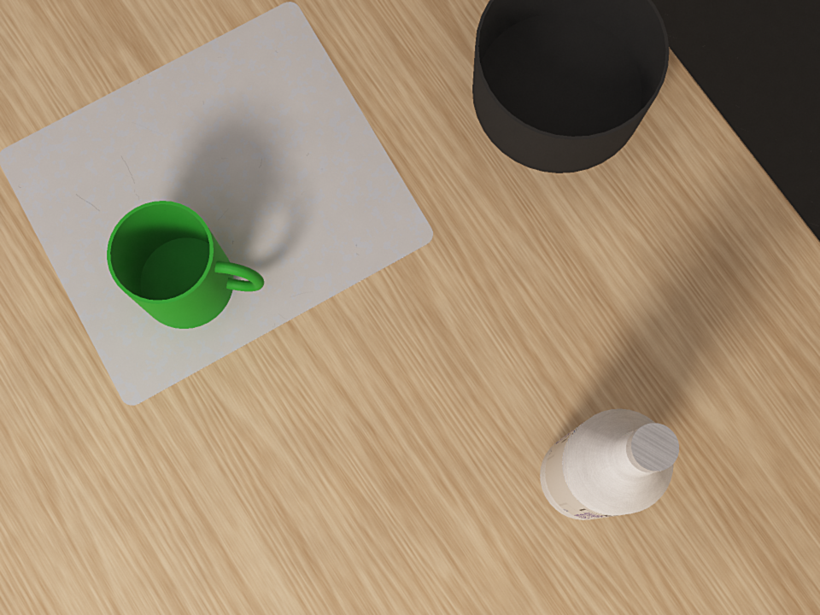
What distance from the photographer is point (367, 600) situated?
0.96m

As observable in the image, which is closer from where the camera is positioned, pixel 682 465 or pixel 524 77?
pixel 682 465

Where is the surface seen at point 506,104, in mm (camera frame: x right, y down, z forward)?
(92, -193, 1054)

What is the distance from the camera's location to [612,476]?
0.76 metres

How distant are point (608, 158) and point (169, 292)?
42.8cm

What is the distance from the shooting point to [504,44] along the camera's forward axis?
1.07 metres

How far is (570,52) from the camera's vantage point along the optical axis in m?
1.07

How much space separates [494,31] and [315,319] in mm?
320

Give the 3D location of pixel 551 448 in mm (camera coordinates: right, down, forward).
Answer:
(124, 123, 971)

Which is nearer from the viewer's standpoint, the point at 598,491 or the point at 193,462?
the point at 598,491

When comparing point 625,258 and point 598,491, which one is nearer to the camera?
point 598,491

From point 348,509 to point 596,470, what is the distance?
285mm

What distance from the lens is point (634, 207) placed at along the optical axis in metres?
1.04

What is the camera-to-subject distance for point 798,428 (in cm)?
99.3

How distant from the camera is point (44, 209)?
1.04 meters

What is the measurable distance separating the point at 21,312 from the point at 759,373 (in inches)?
26.65

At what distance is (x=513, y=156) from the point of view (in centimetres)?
103.7
